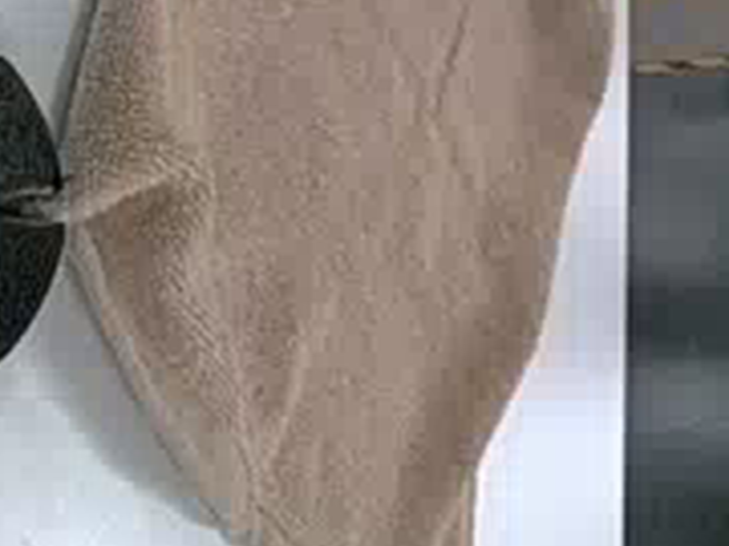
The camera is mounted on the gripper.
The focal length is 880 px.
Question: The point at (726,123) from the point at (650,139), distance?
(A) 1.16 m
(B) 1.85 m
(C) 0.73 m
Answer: B

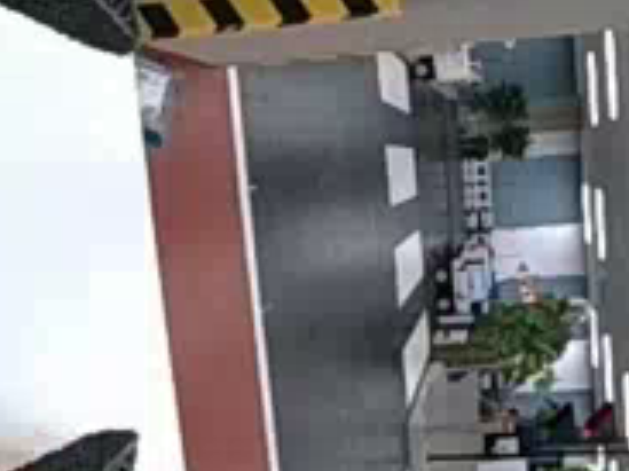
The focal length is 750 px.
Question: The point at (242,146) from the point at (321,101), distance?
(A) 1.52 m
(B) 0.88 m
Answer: A

